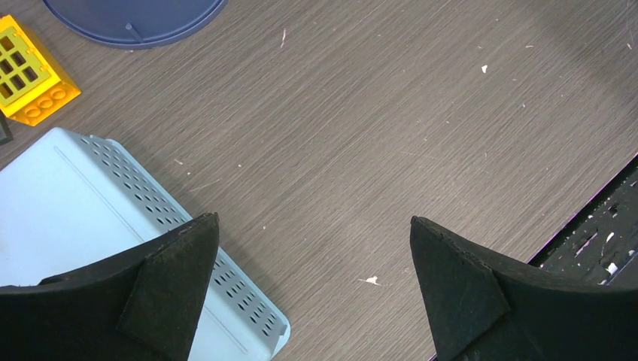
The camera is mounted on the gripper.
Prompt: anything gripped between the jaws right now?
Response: No, the jaws are open with nothing held between them.

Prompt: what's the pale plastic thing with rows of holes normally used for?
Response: Holding or storing small items.

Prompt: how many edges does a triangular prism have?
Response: A triangular prism has nine edges.

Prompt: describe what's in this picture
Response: Two black gripper fingers are over a scuffed brownish-grey surface, with a pale blue perforated plastic item at lower left, a yellow block at upper left, part of a dark blue rounded object at the top and a speckled black area at right.

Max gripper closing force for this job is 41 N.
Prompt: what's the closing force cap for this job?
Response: The closing force is capped at 41 N.

Prompt: Lateral offset, tool tip to the small light blue basket at pixel column 76, row 203? A rough figure will do.
Response: left 195 millimetres

Prompt: Estimate how much forward motion is left before the fingertips draw level with the small light blue basket at pixel column 76, row 203. A rough figure will do.
Response: 73 millimetres

